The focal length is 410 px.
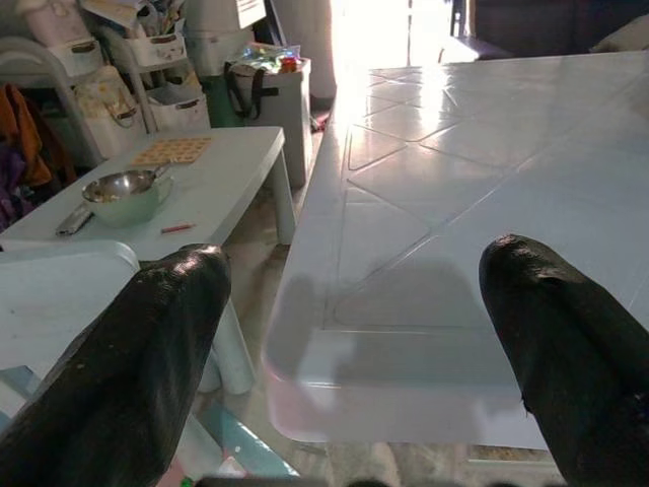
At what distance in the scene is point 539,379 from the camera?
0.08 m

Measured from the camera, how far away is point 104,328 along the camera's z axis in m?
0.07

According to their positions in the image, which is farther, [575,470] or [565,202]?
[565,202]

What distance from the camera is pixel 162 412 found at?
0.224 feet

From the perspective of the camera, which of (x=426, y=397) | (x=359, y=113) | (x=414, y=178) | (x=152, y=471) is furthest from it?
(x=359, y=113)

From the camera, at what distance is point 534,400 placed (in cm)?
7.9

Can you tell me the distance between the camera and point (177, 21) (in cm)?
142.8

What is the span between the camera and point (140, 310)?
68 mm

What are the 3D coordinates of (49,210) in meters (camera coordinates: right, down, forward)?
(-0.629, -0.083, 0.934)

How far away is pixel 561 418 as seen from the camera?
2.80 inches

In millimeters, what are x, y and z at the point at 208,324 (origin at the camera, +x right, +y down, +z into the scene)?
(-26, 17, 90)

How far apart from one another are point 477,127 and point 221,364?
33.61 inches

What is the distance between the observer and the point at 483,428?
18.3cm

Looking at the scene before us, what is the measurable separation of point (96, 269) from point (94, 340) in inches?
18.47

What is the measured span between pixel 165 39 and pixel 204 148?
511 millimetres

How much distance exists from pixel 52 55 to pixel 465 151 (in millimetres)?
1402

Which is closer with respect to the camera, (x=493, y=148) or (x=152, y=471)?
(x=152, y=471)

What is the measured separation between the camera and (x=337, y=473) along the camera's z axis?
2.795 ft

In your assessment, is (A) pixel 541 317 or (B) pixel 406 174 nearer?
(A) pixel 541 317

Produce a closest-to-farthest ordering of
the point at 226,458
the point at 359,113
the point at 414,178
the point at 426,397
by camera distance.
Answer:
the point at 426,397 → the point at 414,178 → the point at 359,113 → the point at 226,458

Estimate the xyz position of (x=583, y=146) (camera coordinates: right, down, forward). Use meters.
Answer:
(0.235, -0.092, 0.374)

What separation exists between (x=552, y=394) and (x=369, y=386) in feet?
0.39

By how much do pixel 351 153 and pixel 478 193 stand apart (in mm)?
132
